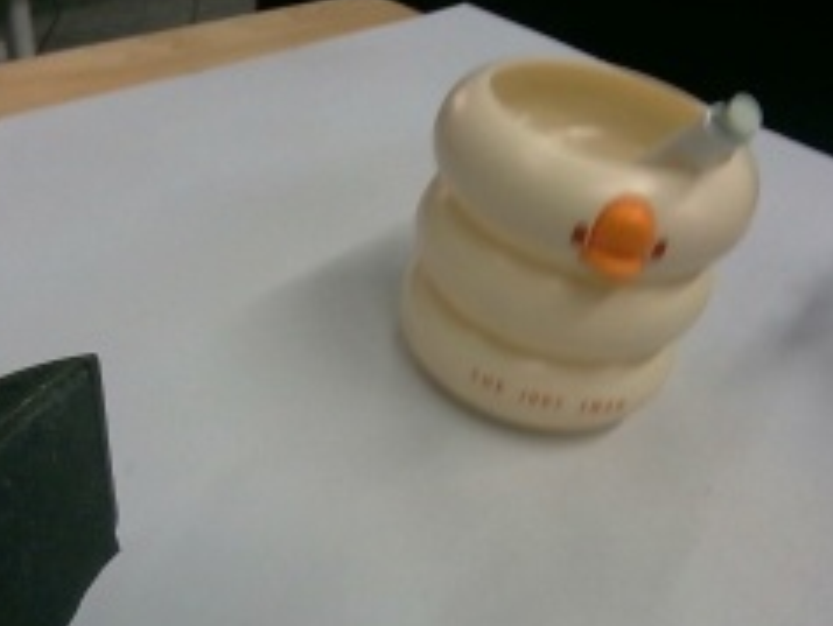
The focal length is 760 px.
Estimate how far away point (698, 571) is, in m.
0.237
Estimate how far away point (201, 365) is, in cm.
26.5
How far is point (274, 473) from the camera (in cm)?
23.6
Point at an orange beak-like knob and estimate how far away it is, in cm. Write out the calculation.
Pixel: (621, 236)
Opposite edges: (588, 267), (653, 214)
Apparent span = sqrt((653 - 588)^2 + (267 - 214)^2) = 84 px
True span: about 2.2 cm
Distance = focal length * true span / apparent span = 760 * 2.2 / 84 = 19.9 cm
